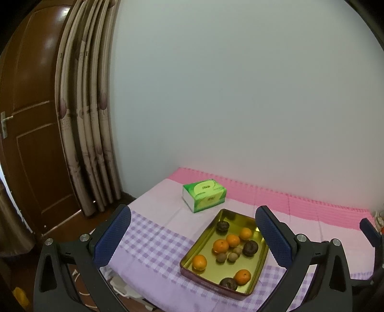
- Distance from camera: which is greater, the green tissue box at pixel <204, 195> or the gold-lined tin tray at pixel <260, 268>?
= green tissue box
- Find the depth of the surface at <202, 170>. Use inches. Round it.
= 30
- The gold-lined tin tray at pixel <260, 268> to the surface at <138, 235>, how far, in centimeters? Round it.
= 35
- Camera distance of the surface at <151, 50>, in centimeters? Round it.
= 63
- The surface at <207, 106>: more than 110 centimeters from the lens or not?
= no
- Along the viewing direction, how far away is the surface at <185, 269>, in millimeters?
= 254
